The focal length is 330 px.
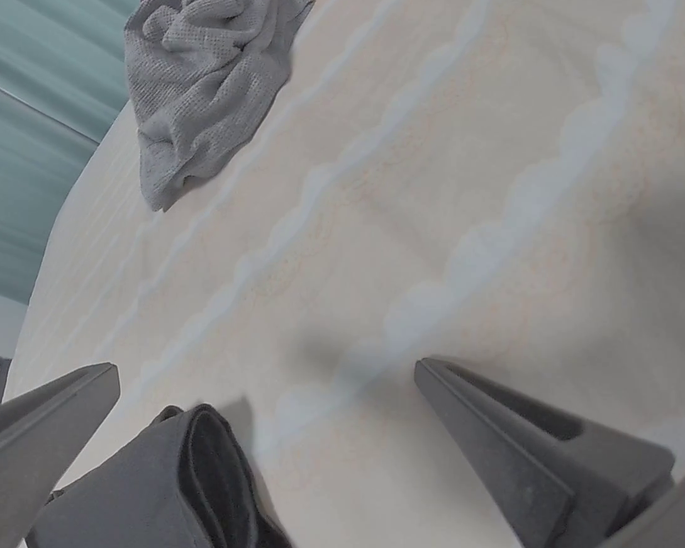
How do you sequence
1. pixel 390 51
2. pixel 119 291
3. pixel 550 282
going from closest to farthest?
pixel 550 282
pixel 390 51
pixel 119 291

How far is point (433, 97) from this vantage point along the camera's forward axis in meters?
0.133

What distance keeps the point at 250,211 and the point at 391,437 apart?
139mm

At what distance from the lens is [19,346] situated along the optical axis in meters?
0.660

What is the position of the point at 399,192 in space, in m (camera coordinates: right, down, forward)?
(0.024, -0.032, 0.131)

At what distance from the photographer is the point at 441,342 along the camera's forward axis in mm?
107

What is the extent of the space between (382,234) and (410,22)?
5.07 inches

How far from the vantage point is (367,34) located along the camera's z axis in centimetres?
17.4

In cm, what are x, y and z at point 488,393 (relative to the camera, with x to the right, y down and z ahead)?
(3.6, 2.9, 7.9)

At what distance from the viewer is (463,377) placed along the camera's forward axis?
0.086m

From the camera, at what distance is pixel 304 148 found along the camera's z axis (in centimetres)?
17.4

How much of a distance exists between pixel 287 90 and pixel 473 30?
0.436 feet

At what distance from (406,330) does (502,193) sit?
0.183 feet

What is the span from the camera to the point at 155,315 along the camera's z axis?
217 mm

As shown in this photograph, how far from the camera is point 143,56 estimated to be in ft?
0.575

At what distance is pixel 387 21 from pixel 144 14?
0.193 metres

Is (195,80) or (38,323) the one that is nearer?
(195,80)

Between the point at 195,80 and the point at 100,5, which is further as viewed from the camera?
the point at 100,5

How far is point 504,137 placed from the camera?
11.0 cm

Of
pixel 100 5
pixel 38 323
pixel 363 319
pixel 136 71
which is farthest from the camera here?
pixel 100 5

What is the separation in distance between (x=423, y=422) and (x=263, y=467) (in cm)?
7.1

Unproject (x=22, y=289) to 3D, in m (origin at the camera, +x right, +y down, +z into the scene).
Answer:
(-2.228, 0.235, 1.635)

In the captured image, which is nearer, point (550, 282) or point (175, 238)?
point (550, 282)
